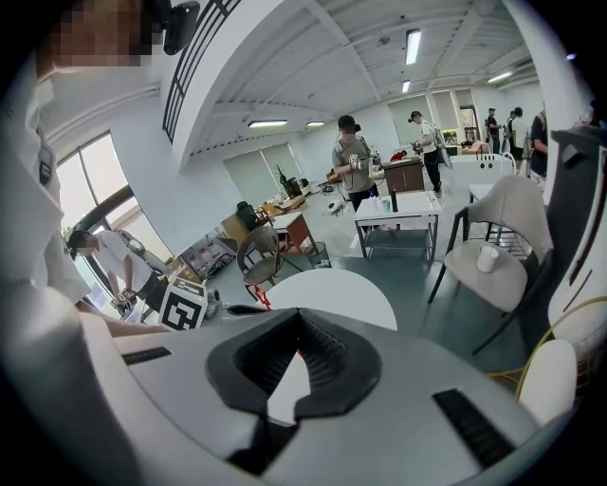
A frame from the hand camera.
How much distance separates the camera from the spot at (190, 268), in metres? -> 2.59
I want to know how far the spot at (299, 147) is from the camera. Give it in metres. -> 5.64
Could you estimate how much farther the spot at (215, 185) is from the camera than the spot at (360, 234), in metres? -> 2.26
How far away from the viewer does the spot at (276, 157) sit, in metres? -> 5.06
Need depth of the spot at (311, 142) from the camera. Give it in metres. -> 5.92
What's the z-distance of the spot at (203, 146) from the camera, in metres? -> 2.90
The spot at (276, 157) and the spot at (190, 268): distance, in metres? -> 4.69
